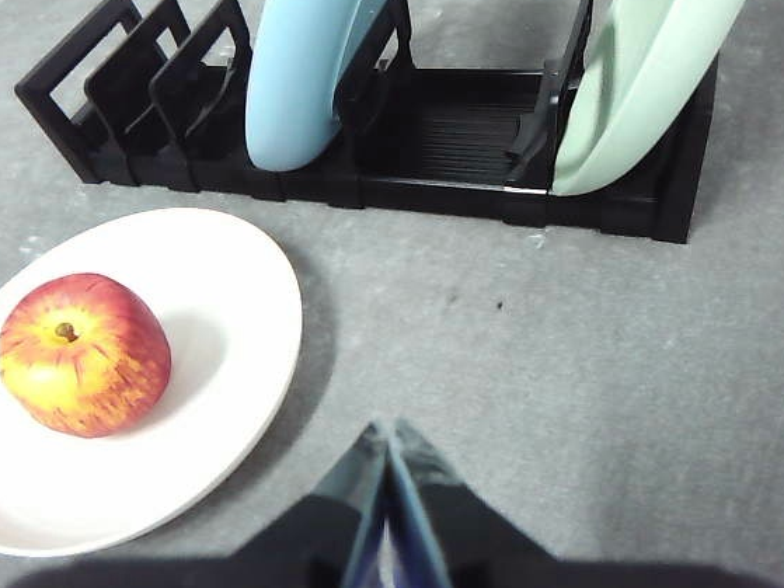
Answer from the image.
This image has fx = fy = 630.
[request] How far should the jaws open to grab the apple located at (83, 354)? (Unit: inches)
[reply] Roughly 3.0 inches.
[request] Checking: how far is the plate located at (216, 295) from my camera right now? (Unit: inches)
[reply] 14.0 inches.
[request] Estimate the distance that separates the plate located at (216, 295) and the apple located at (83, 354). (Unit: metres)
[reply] That's roughly 0.096 metres.
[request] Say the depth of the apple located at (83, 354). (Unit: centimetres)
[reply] Looks like 26.9 centimetres.
